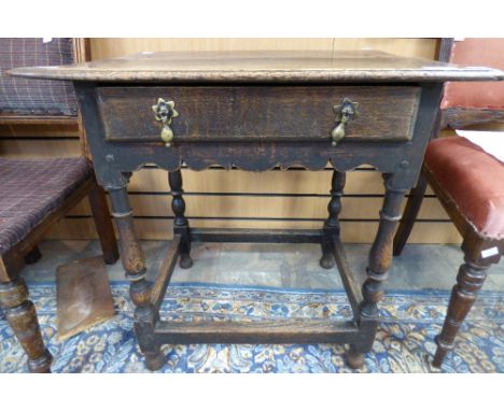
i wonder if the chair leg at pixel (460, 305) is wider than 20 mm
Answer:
Yes
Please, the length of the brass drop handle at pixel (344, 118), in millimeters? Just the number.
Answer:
85
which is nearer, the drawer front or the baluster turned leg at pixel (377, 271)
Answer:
drawer front
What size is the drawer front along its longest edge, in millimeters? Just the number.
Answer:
575
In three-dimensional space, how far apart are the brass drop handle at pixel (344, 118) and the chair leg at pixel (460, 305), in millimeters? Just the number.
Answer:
551
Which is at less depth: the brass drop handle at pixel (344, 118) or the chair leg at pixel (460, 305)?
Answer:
brass drop handle
